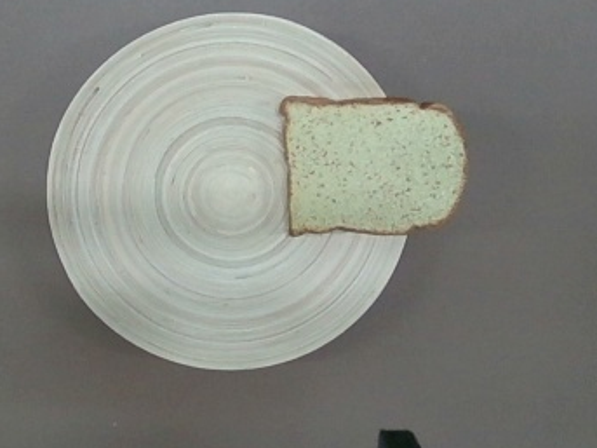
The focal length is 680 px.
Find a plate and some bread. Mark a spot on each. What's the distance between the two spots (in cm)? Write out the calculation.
Plate: at (166, 197), depth ≈ 57.8 cm
Bread: at (376, 164), depth ≈ 53.3 cm
Difference across the image ≈ 17.2 cm
Depth difference = 57.8 − 53.3 = 4.5 cm
Straight-line distance = √(difference across the image² + depth difference²) = √(17.2² + 4.5²) = 17.8 cm
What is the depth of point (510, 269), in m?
0.609
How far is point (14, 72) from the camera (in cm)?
56.6
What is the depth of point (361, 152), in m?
0.535
